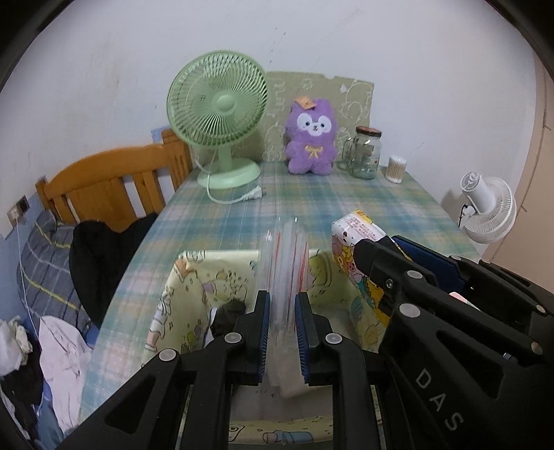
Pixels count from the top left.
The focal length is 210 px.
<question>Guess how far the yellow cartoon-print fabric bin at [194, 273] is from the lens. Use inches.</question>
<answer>~7.7 in</answer>
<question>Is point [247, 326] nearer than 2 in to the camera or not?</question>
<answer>Nope</answer>
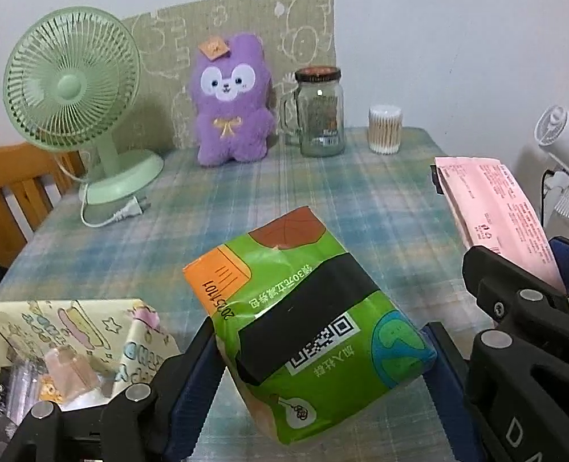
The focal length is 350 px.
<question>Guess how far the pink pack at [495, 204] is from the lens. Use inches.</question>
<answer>~5.3 in</answer>
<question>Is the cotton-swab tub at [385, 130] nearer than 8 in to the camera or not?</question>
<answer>Nope</answer>
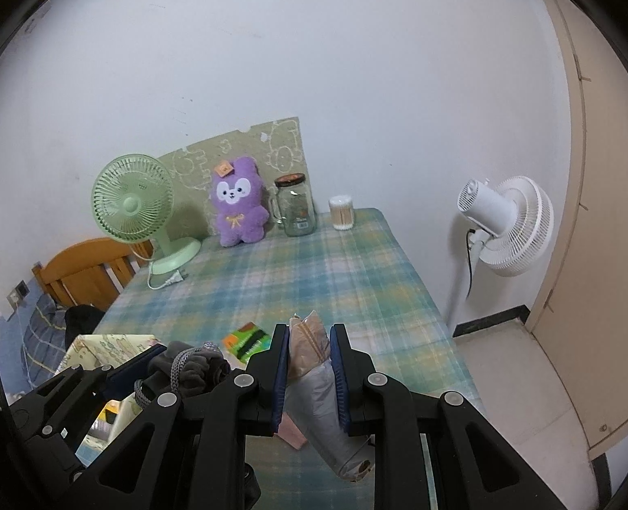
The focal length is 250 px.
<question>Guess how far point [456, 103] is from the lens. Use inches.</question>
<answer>~20.9 in</answer>
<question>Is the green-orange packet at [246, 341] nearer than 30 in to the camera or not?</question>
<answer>Yep</answer>
